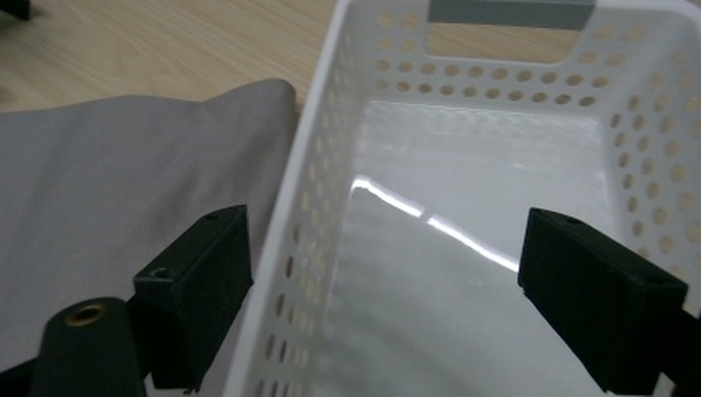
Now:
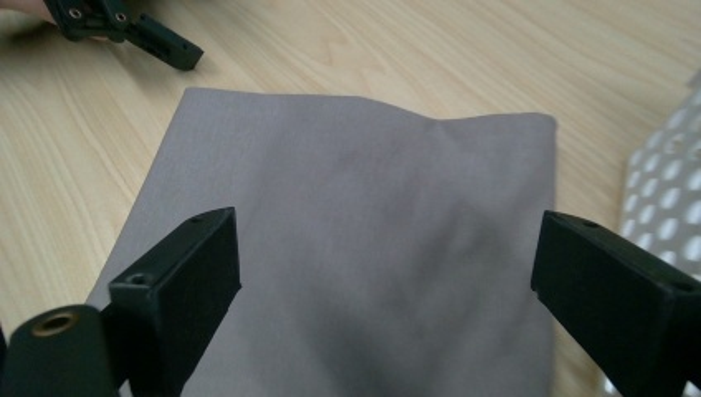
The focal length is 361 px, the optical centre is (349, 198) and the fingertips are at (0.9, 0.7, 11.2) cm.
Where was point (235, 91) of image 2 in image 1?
[20, 112]
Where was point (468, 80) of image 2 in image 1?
[242, 66]
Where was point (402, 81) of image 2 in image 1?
[186, 78]
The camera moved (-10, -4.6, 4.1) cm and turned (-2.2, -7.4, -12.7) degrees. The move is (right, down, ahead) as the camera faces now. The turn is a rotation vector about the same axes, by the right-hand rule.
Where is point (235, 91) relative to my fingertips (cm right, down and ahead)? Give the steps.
In image 1: (20, 112)
Lens distortion: small
Corrected for the turn = (20, 112) rotated by (2.2, 7.4, 12.7) degrees = (118, 46)
Shift in x = 118 - 235 = -117 px
Pixels from centre = 118 - 349 = -231 px
Depth = (focal length * move right - pixels from centre * move ahead) / shift = (361 * (-10) - (-231) * 4.1) / (-117) = (-3610 - (-947.1)) / (-117) = -2662.9 / (-117) = 22.8 cm
Right of the camera = (x - centre x) * depth / focal length = (235 - 349) * 22.8 / 361 = -7.2 cm
Down from the camera = (y - centre y) * depth / focal length = (91 - 198) * 22.8 / 361 = -6.8 cm
Offset = (right, down, depth) - fingertips = (-7.2, -6.8, 22.8) - (0.9, 0.7, 11.2) = (-8.1, -7.5, 11.6) cm
Is that point where the fingertips would close? no
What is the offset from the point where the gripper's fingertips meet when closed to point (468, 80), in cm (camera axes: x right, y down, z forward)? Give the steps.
In image 1: (242, 66)
Lens distortion: small
Corrected for the turn = (242, 66) rotated by (2.2, 7.4, 12.7) degrees = (322, 38)
Shift in x = 322 - 468 = -146 px
Pixels from centre = 322 - 349 = -27 px
Depth = (focal length * move right - pixels from centre * move ahead) / shift = (361 * (-10) - (-27) * 4.1) / (-146) = (-3610 - (-110.7)) / (-146) = -3499.3 / (-146) = 24.0 cm
Right of the camera = (x - centre x) * depth / focal length = (468 - 349) * 24.0 / 361 = 7.9 cm
Down from the camera = (y - centre y) * depth / focal length = (80 - 198) * 24.0 / 361 = -7.8 cm
Offset = (right, down, depth) - fingertips = (7.9, -7.8, 24.0) - (0.9, 0.7, 11.2) = (7.0, -8.5, 12.8) cm
Is that point where the fingertips would close? no
